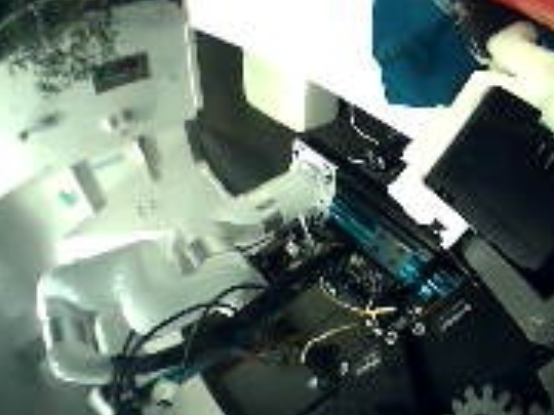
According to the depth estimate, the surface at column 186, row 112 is 3.20 m from the camera.
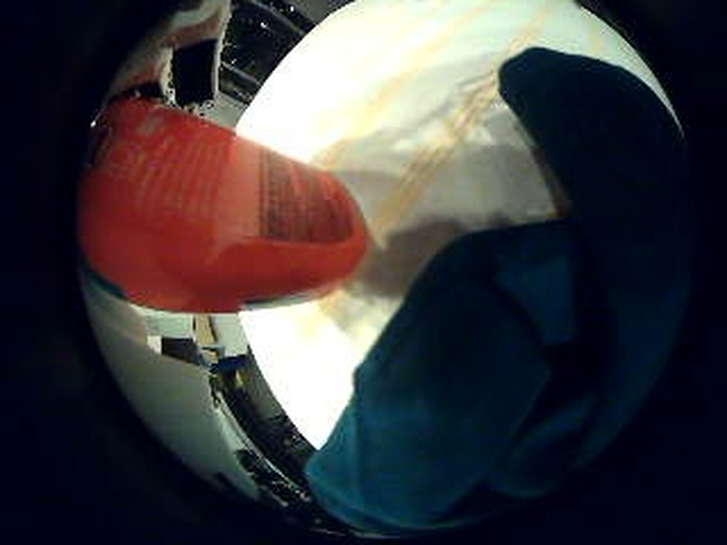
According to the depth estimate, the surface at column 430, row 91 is 0.09 m from the camera.
